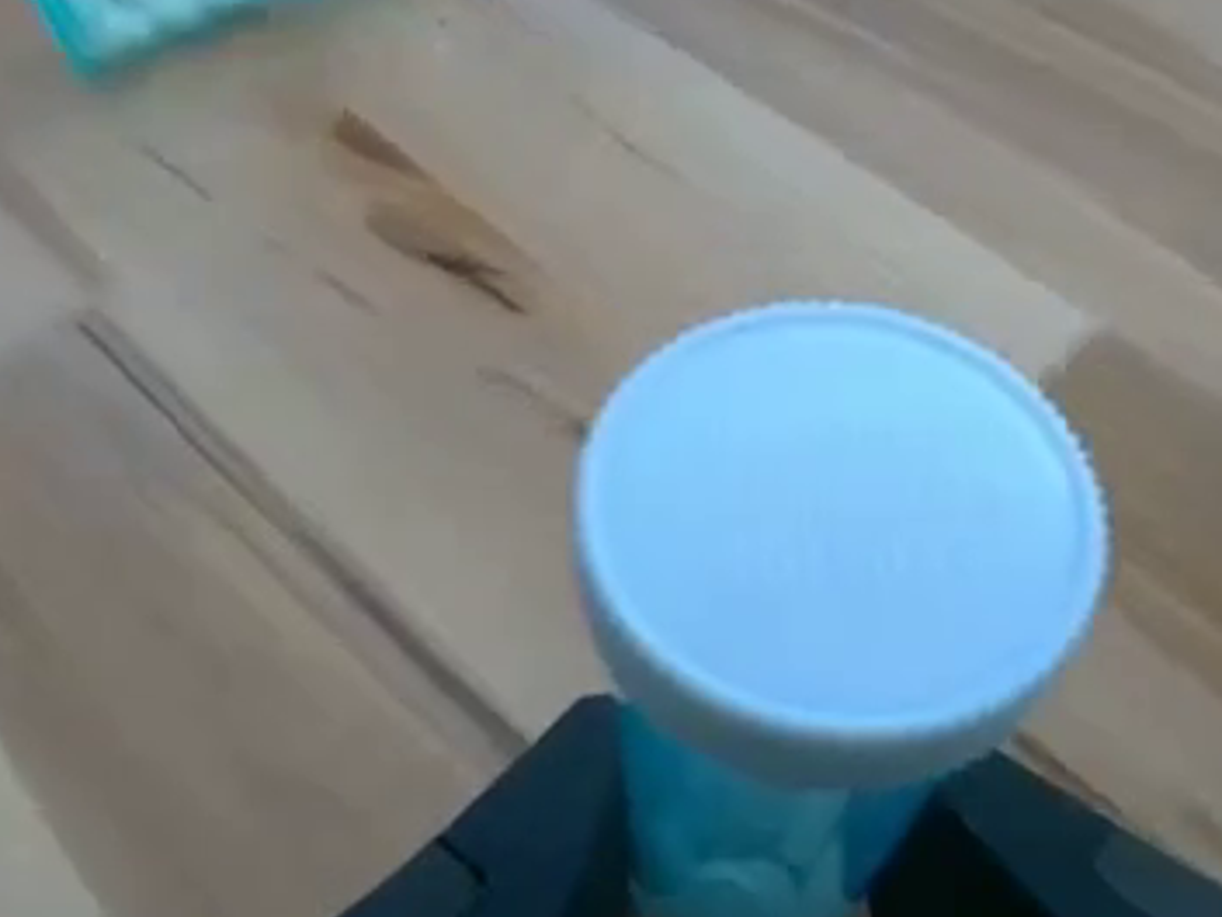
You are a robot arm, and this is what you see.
For a grab at the centre of this view, which way should the robot correct to get the white cap at x=841, y=515, right or left?
right
In a selfie-style mirrored version of this photo, is the white cap at x=841, y=515 on the right side?
no
